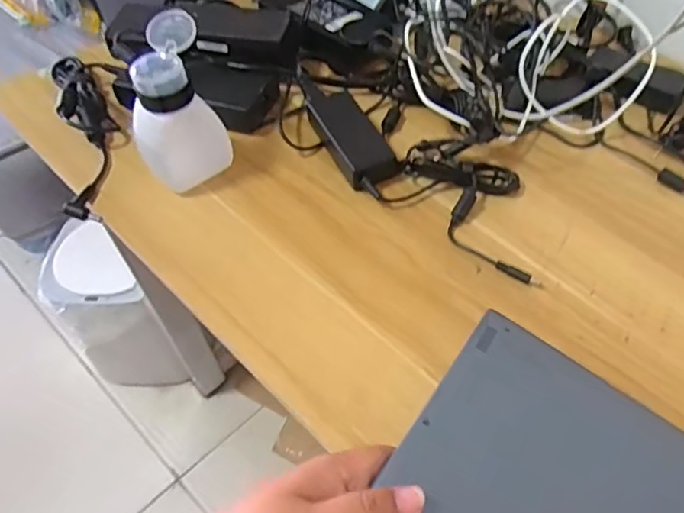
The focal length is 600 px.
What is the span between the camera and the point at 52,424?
4.758 feet

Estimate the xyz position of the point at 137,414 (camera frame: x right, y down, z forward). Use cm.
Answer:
(-37.0, 29.2, 114.9)

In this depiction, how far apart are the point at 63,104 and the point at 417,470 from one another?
0.494 meters

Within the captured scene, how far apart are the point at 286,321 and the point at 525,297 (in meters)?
0.193

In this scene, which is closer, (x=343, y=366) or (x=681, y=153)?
(x=343, y=366)

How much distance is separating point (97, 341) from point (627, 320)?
2.787 ft

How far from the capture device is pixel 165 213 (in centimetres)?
54.3

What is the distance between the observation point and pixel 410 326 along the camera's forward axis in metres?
0.462

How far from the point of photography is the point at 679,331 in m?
0.441

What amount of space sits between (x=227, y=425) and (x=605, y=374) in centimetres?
87.6

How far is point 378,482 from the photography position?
1.037 ft

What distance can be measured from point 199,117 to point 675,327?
42.7 cm

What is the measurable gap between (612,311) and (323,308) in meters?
0.233

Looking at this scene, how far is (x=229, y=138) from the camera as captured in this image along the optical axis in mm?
568

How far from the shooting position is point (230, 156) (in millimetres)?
573

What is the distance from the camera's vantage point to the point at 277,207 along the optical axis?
0.551 m

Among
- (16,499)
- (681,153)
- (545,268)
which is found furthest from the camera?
(16,499)

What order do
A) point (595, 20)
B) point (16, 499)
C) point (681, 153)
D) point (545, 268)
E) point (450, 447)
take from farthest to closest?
point (16, 499) → point (595, 20) → point (681, 153) → point (545, 268) → point (450, 447)

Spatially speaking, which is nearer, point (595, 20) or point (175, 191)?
point (175, 191)

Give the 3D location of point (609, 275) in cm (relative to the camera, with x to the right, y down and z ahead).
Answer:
(22.5, 1.6, 47.7)

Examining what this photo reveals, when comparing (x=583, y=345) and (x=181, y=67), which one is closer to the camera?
(x=583, y=345)

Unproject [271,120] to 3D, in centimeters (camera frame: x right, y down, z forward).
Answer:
(-6.8, -13.7, 61.1)

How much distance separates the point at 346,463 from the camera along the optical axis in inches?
12.71
